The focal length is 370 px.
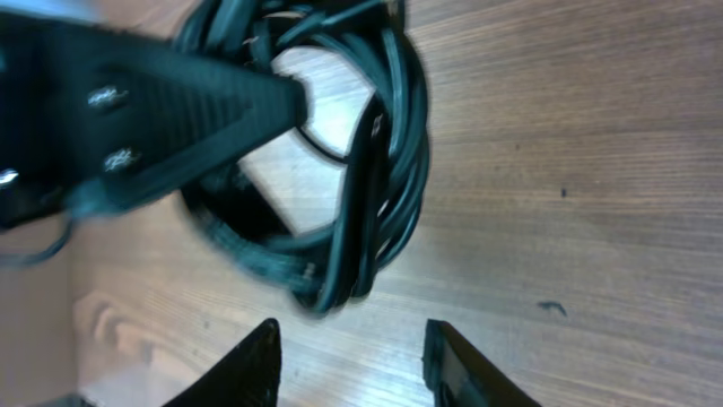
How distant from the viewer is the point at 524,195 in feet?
0.88

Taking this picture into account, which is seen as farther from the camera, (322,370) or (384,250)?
(322,370)

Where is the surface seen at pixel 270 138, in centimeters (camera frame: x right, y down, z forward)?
(-3.1, -2.2, 12.9)

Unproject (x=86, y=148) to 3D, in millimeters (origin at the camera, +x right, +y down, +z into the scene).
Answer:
(-91, -18, 122)

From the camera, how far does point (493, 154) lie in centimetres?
28.0

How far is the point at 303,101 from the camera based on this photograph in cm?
12.8

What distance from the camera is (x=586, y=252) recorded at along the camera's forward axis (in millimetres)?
248

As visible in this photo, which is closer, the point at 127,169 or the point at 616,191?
the point at 127,169

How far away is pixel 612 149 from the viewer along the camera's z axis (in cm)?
23.7

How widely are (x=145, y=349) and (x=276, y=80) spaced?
64.8 centimetres

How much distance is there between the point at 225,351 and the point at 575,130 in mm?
467

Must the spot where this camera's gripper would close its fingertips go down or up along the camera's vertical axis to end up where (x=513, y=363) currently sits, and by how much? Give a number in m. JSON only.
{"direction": "down", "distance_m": 0.088}

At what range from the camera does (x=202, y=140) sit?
0.13 metres

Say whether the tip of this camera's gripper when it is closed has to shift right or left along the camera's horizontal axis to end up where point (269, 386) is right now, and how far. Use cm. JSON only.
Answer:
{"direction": "left", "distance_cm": 2.0}

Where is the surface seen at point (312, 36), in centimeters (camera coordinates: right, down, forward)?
(-1.5, -5.3, 11.8)

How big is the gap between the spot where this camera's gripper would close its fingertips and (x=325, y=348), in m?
0.31

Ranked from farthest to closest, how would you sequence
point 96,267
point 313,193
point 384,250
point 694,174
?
1. point 96,267
2. point 313,193
3. point 694,174
4. point 384,250

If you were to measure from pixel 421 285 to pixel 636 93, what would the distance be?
0.20 m

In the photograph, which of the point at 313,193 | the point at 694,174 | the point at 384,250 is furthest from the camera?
the point at 313,193

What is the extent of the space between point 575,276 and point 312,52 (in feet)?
1.02

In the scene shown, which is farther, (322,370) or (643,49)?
(322,370)

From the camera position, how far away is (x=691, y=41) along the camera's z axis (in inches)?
8.42

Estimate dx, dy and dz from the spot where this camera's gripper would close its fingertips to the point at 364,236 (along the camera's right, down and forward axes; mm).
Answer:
(2, -24, 18)

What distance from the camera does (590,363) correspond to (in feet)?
0.82

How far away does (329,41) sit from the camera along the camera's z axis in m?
0.12

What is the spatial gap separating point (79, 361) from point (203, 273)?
527 millimetres

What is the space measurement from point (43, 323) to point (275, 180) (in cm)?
69.0
